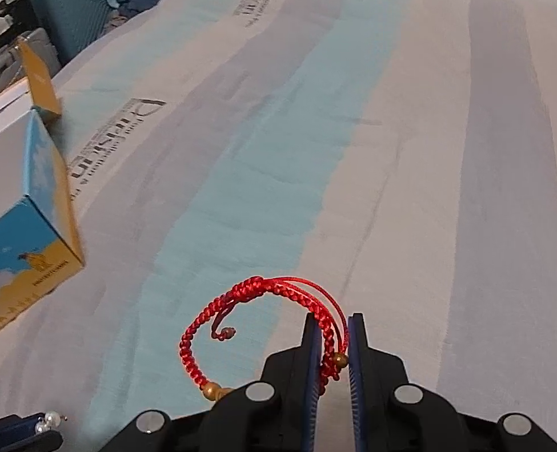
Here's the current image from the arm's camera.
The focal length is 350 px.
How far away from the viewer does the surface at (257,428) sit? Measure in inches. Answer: 2.8 in.
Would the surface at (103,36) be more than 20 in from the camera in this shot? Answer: Yep.
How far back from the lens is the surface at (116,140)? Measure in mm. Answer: 513 mm.
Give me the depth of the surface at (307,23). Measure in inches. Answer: 26.9 in.
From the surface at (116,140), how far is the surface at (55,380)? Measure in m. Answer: 0.369 m.
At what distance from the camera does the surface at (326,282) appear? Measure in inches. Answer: 12.4 in.
